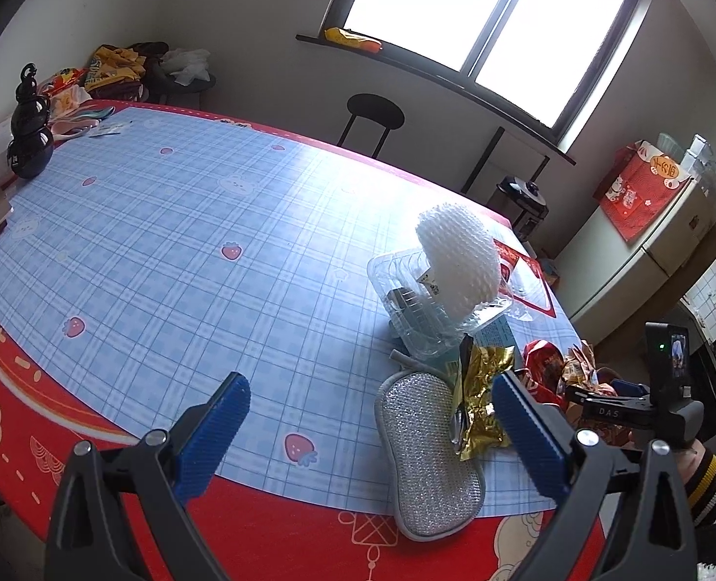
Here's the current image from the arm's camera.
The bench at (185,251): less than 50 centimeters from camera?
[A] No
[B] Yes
B
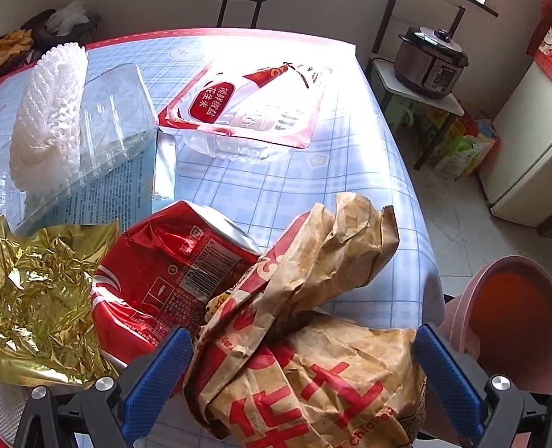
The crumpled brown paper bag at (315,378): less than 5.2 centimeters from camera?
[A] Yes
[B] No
B
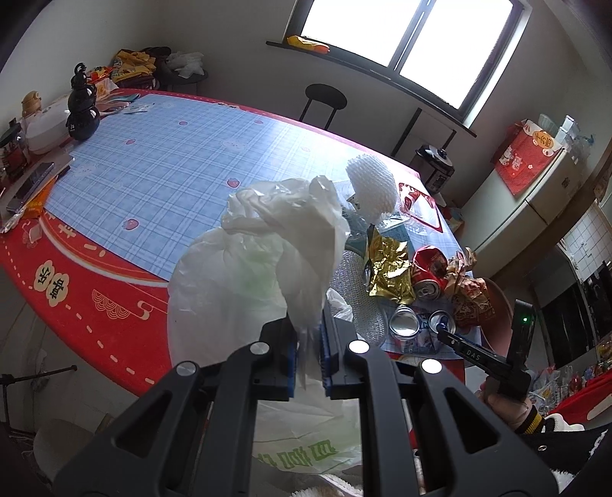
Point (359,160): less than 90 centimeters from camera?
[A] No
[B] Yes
B
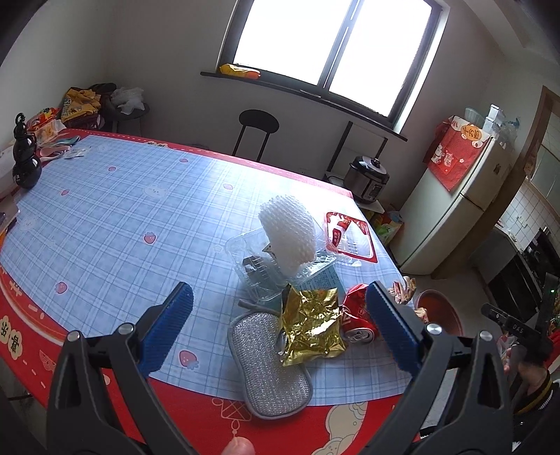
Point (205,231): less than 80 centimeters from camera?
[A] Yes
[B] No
A
